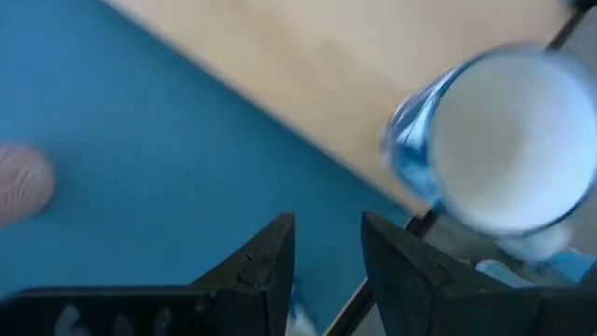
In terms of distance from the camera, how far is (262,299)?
55 mm

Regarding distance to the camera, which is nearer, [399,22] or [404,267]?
[404,267]

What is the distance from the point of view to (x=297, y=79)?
23.2cm

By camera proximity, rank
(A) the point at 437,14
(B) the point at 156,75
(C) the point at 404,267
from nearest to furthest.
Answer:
(C) the point at 404,267 < (A) the point at 437,14 < (B) the point at 156,75

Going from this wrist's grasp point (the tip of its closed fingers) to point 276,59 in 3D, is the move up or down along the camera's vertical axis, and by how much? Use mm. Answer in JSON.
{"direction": "up", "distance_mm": 104}

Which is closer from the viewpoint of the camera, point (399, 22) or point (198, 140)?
point (399, 22)

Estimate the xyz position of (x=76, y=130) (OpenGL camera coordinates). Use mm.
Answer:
(-208, 38, -277)

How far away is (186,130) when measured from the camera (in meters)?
0.276

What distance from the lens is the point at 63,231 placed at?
0.289 m

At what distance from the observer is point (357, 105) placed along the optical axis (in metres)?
0.235

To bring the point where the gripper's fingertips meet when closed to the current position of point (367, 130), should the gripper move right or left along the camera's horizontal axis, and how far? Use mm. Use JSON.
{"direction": "right", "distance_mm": 42}

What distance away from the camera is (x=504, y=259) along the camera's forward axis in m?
0.285

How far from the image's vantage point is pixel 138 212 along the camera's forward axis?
28.6 centimetres

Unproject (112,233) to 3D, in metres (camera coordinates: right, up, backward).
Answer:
(-0.182, -0.060, -0.289)

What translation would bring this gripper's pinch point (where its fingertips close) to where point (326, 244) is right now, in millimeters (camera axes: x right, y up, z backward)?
(14, -50, -178)

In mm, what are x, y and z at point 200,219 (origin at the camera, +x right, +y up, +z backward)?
(-96, -46, -286)

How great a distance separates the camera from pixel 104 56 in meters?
0.269

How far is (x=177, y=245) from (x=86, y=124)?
14.0 cm

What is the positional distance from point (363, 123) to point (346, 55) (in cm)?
5.3

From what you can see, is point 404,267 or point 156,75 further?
point 156,75

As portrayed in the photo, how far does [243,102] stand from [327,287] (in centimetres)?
19.3

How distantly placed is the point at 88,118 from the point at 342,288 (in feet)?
0.944

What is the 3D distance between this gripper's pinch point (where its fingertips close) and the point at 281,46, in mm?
167

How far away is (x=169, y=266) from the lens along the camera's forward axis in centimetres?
29.2

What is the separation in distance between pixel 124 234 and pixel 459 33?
13.36 inches

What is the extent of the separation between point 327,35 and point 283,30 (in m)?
0.034

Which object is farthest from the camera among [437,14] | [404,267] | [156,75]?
[156,75]
